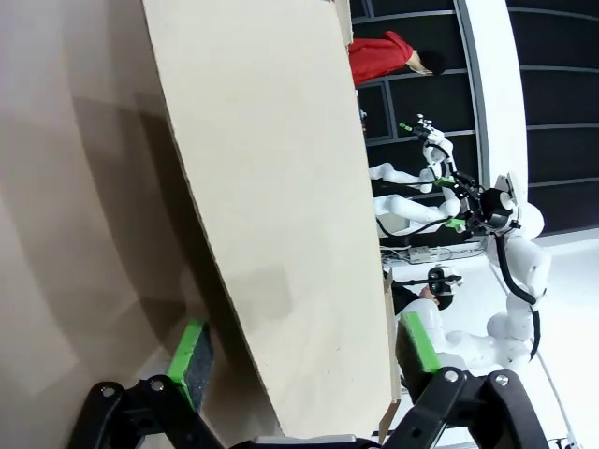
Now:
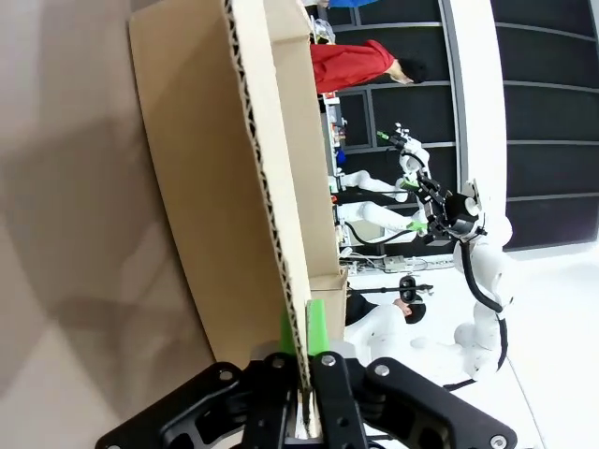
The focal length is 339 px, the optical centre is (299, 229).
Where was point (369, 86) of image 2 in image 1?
[386, 77]
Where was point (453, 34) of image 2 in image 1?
[467, 21]
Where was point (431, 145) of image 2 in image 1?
[451, 133]
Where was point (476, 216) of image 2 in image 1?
[511, 210]
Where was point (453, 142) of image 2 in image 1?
[473, 130]
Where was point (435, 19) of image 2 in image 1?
[448, 7]
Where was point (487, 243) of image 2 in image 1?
[520, 236]
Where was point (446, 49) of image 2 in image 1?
[461, 36]
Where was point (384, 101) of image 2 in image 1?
[400, 90]
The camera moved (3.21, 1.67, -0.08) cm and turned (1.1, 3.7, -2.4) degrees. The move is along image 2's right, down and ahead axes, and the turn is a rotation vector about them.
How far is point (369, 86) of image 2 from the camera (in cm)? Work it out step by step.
Match in image 1: (386, 77)
Lens distortion: too large to triangulate
Estimated depth ≈ 424.5 cm
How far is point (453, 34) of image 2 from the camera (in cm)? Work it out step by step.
Match in image 1: (467, 21)
Lens distortion: too large to triangulate
Estimated depth ≈ 354.9 cm
